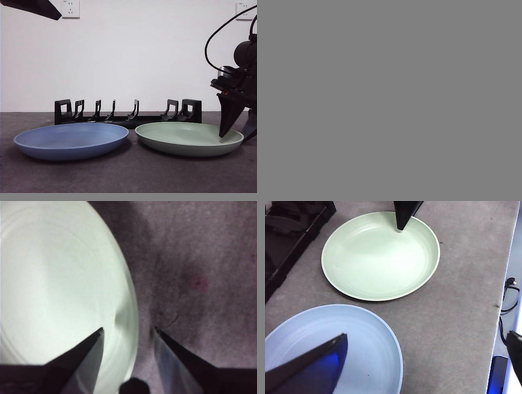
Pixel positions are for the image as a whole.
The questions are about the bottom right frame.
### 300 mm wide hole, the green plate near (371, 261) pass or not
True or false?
true

